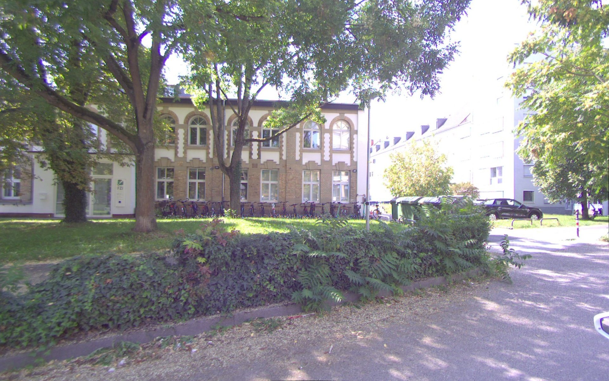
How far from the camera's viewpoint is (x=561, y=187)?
2350 cm

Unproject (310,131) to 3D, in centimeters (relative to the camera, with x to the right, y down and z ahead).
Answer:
(28, -416, 2215)

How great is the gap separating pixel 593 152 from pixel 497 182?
1279 inches

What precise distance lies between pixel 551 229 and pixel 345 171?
1243 centimetres

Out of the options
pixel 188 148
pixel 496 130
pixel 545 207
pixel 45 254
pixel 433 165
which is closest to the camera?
pixel 45 254

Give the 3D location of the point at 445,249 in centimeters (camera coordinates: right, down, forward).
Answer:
(235, 93, 531)

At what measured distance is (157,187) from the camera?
2583 centimetres

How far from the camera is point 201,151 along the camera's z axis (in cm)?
2129

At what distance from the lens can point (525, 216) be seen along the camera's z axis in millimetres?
19379

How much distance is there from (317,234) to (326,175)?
17871 millimetres

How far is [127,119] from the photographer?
13265mm

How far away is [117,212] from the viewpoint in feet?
61.8

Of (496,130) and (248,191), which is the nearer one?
(248,191)

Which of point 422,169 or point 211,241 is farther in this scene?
point 422,169

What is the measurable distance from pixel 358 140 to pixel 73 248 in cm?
1829

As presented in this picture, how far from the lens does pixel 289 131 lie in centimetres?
2167

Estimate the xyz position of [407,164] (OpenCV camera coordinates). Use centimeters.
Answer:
(1199, -327, 3720)

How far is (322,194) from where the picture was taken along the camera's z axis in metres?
21.9

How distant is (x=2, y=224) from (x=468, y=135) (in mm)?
50089

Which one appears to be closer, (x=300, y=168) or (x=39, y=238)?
(x=39, y=238)

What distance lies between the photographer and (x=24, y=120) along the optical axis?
940cm

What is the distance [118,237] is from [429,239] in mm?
7314

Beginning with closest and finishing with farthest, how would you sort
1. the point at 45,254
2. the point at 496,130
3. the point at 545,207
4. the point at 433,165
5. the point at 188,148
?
1. the point at 45,254
2. the point at 188,148
3. the point at 433,165
4. the point at 545,207
5. the point at 496,130
